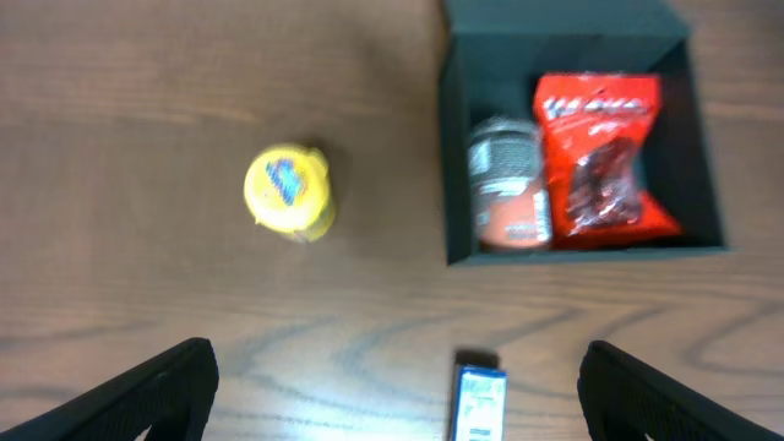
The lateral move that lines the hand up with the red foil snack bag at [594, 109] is 17.7 cm to the right.
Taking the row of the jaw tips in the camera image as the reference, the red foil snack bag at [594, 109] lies above it.
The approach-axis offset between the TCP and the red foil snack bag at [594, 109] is 28.6 cm.
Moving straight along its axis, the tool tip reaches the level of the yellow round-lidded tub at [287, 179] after 18.0 cm.
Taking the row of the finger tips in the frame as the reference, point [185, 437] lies below it.
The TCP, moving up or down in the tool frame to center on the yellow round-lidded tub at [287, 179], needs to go 2.0 cm down.
